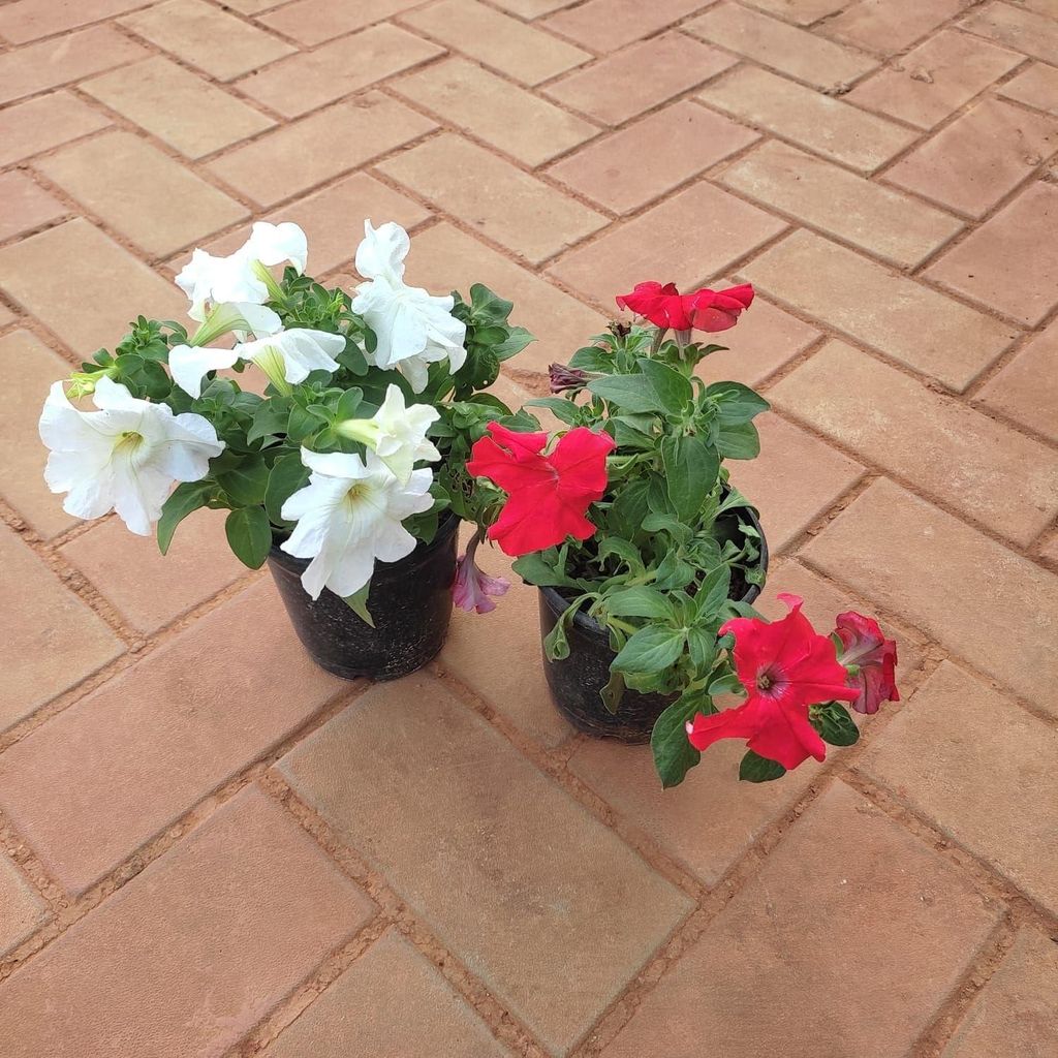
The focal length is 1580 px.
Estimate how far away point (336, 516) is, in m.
0.67
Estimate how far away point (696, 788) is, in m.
0.85
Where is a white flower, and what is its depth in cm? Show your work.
Position in the image: (122, 454)
Opposite edges: (41, 439), (219, 454)
Span in pixels = √((219 − 41)² + (454 − 439)²) = 179 px
True span ≈ 7.7 cm
Distance = focal length × true span / span in pixels = 1580 × 7.7 / 179 = 68.0 cm
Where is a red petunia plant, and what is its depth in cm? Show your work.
Position in the image: (674, 545)
Opposite edges: (577, 354), (788, 765)
Span in pixels = √((788 − 577)² + (765 − 354)²) = 462 px
True span ≈ 21.0 cm
Distance = focal length × true span / span in pixels = 1580 × 21.0 / 462 = 71.8 cm
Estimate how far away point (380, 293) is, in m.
0.72
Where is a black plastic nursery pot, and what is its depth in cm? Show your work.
Position in the image: (596, 662)
Opposite edges: (558, 709), (763, 533)
Span in pixels = √((763 − 558)² + (709 − 533)²) = 270 px
True span ≈ 14.1 cm
Distance = focal length × true span / span in pixels = 1580 × 14.1 / 270 = 82.5 cm
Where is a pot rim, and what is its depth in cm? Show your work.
Position in the image: (602, 629)
Opposite edges: (556, 615), (767, 549)
Span in pixels = √((767 − 556)² + (615 − 549)²) = 221 px
True span ≈ 10.8 cm
Distance = focal length × true span / span in pixels = 1580 × 10.8 / 221 = 77.2 cm
